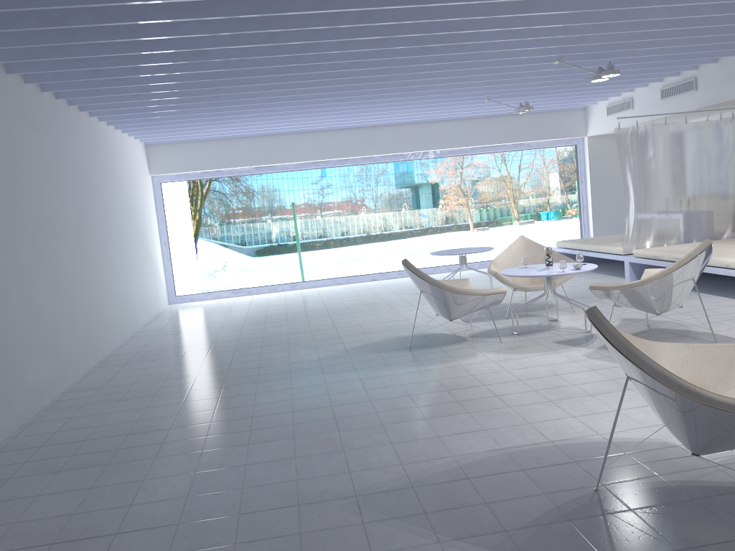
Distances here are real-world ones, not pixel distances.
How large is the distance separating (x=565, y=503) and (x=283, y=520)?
1.13 meters

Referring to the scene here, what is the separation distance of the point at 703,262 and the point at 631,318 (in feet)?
3.87

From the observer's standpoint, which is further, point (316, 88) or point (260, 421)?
point (316, 88)

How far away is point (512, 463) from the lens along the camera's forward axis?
2.92 meters

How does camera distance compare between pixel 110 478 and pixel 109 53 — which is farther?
pixel 109 53

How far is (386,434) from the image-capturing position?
3446 millimetres

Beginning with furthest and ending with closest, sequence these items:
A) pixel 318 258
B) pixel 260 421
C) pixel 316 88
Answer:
1. pixel 318 258
2. pixel 316 88
3. pixel 260 421

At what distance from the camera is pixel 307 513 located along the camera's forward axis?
8.65 ft

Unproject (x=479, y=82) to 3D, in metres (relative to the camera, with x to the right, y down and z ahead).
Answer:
(1.29, -2.22, 7.29)

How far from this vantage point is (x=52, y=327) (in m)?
5.02

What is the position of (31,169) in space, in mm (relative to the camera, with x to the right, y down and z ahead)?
(-2621, -825, 4962)

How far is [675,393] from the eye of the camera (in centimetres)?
216

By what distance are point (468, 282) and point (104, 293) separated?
370 centimetres

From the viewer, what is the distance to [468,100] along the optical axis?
835 centimetres

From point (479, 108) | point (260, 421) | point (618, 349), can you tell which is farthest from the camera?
point (479, 108)

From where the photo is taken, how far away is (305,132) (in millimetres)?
9849

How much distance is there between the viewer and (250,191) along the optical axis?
37.9 ft

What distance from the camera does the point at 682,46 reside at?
6.13m

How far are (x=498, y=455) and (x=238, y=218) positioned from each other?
30.3 feet

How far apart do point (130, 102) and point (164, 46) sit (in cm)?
221

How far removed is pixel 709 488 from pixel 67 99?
19.8 ft

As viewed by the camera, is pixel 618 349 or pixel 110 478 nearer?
pixel 618 349

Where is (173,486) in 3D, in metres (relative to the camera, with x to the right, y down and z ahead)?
(-0.93, 1.01, 3.04)
